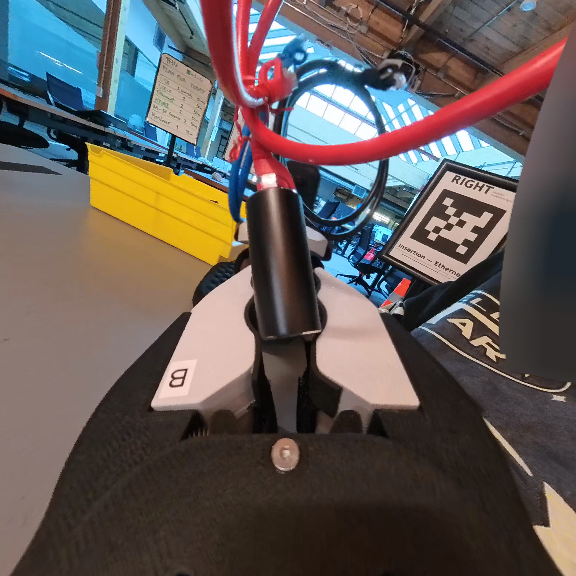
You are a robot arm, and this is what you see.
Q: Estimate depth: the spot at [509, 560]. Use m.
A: 0.037 meters
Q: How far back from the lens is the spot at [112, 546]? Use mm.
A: 39 millimeters
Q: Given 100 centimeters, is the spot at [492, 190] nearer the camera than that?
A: Yes
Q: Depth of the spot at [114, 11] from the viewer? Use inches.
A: 124.8 inches
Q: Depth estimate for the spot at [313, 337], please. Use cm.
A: 8.6 centimeters
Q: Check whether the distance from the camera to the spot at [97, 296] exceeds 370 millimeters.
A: No
